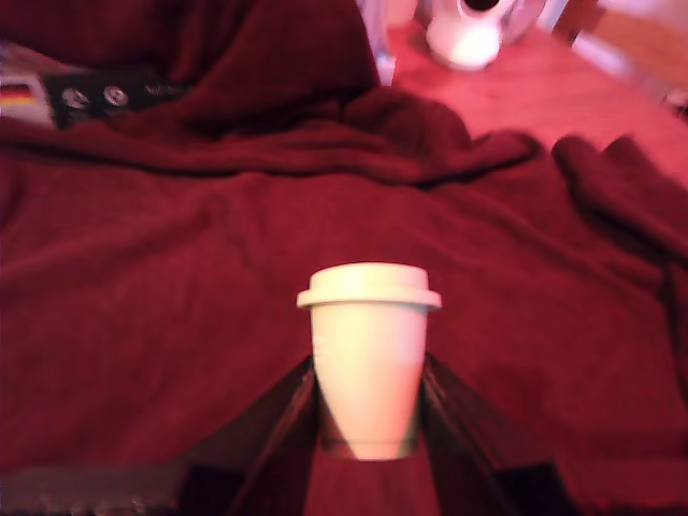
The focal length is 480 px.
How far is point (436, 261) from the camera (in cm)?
32.1
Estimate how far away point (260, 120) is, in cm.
36.2
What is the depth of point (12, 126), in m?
0.324
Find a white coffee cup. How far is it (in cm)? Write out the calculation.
Position in the image: (369, 306)
Endpoints: (368, 263), (368, 459)
Apparent size = 459 - 263 = 196 px
True size ≈ 4.2 cm
Depth = focal length * true size / apparent size = 480 * 4.2 / 196 = 10.3 cm
